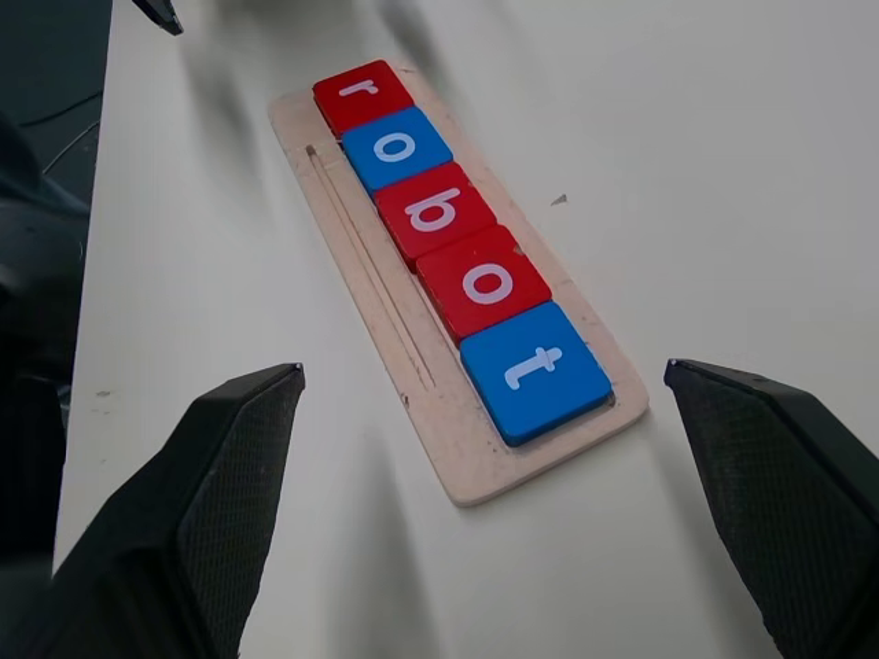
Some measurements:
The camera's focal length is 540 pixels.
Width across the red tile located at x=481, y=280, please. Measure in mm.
31 mm
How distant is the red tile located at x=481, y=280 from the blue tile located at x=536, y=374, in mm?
33 mm
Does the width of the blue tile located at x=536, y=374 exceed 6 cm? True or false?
false
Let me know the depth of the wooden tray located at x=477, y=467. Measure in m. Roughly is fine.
0.14 m
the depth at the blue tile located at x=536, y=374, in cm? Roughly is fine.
14 cm
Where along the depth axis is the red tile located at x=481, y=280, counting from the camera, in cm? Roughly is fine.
16 cm
